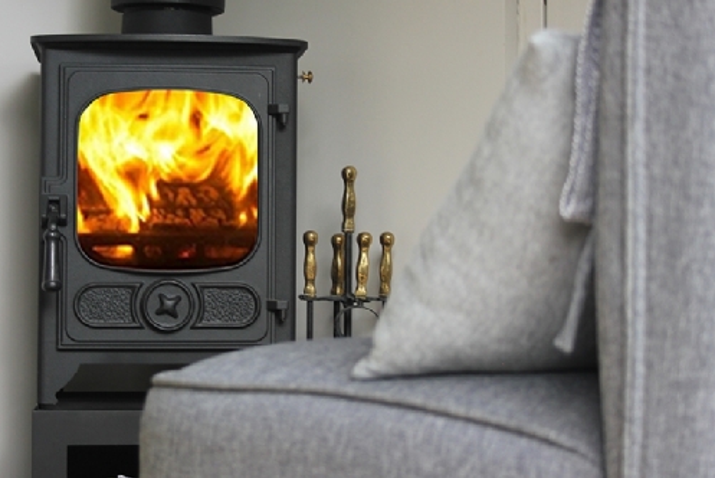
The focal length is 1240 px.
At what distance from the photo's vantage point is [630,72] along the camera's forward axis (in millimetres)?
831

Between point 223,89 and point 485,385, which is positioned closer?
point 485,385

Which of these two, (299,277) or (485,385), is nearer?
(485,385)

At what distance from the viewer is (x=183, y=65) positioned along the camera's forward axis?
2512 mm

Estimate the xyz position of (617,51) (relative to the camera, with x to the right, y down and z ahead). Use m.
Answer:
(0.18, -0.13, 0.84)

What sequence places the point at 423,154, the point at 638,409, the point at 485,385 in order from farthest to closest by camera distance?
the point at 423,154
the point at 485,385
the point at 638,409

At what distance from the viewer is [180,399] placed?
1.04m

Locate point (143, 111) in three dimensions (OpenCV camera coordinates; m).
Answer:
(-0.44, -0.26, 2.53)

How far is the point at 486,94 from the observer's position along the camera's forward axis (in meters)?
2.77

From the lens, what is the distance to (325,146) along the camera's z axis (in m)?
2.98

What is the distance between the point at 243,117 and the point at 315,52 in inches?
20.2

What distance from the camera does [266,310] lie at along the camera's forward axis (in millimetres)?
2523

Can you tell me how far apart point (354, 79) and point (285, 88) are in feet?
1.45

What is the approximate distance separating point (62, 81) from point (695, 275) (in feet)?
6.22

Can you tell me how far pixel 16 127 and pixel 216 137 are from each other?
24.6 inches

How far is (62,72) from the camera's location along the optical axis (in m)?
2.48

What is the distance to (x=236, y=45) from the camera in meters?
2.49

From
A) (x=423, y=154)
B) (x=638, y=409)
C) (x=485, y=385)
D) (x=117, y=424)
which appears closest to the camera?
(x=638, y=409)

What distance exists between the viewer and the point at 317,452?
97 cm

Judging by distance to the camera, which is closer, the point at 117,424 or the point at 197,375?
the point at 197,375

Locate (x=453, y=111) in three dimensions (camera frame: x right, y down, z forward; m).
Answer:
(0.22, -0.29, 2.81)

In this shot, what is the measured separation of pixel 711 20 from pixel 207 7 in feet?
6.57

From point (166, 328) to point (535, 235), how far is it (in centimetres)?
166
